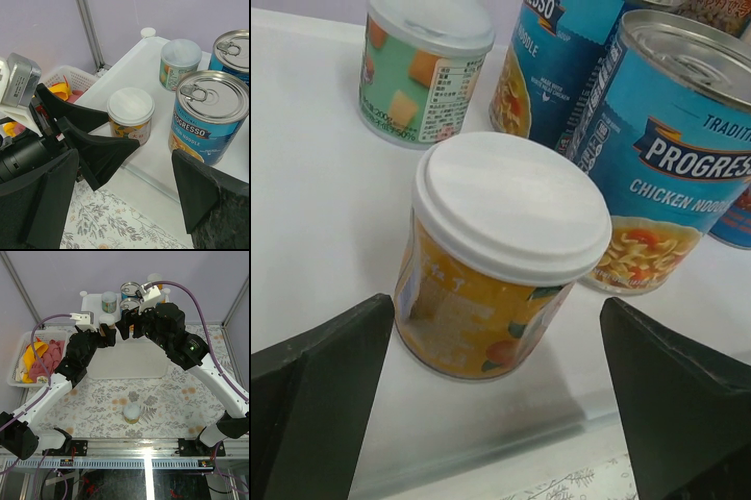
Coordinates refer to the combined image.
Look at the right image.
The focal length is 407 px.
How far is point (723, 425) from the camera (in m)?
0.066
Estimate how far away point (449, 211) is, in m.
0.112
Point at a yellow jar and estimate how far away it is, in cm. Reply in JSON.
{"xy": [500, 260], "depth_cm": 10.9}
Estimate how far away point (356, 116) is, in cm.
24.1
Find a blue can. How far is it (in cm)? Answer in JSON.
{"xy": [687, 146], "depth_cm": 14.9}
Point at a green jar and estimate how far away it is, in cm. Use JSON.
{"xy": [422, 68], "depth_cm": 20.3}
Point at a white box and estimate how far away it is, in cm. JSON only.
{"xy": [270, 207], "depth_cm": 18.0}
